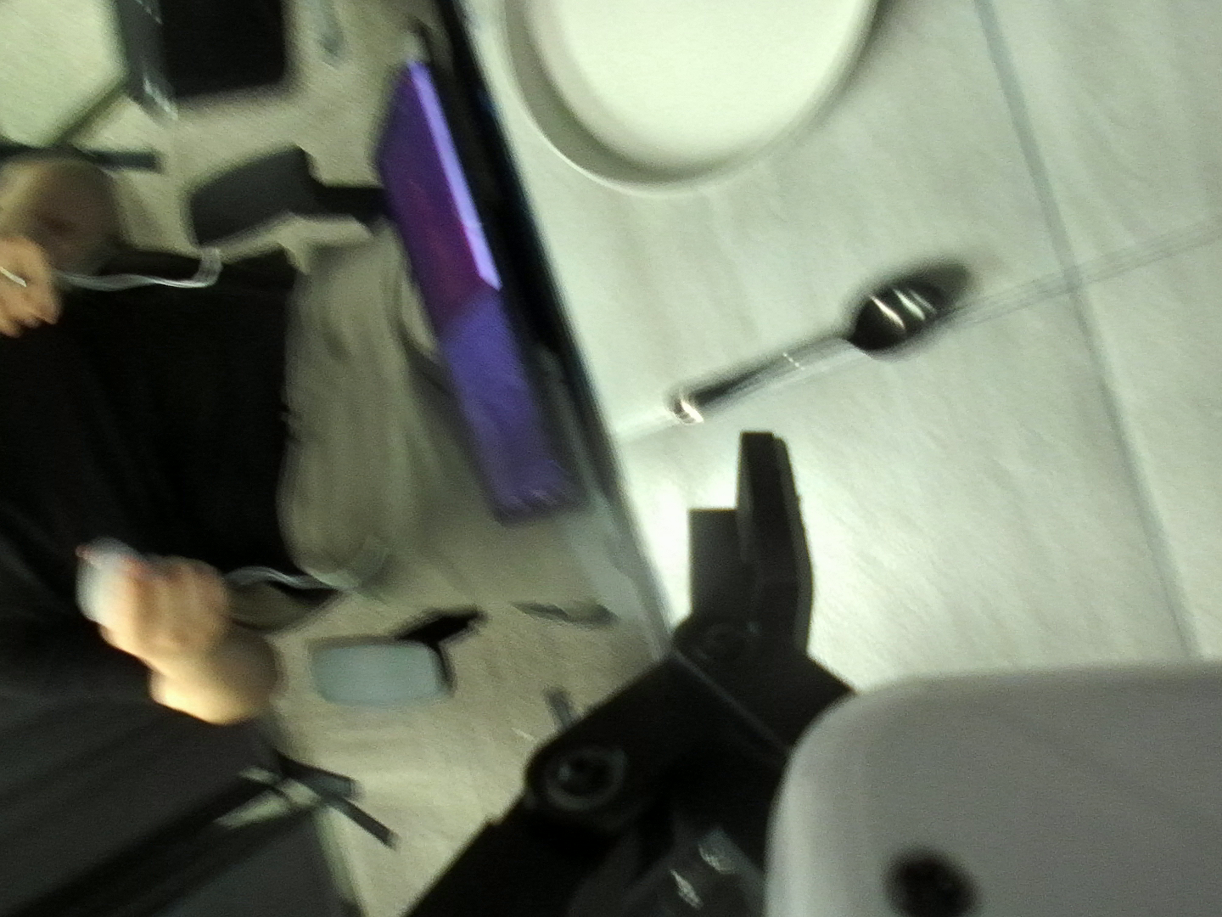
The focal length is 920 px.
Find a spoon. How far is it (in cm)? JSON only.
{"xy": [908, 306], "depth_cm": 49.2}
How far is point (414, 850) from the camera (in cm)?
224.1
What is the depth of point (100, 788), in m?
2.050
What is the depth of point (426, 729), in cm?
213.1
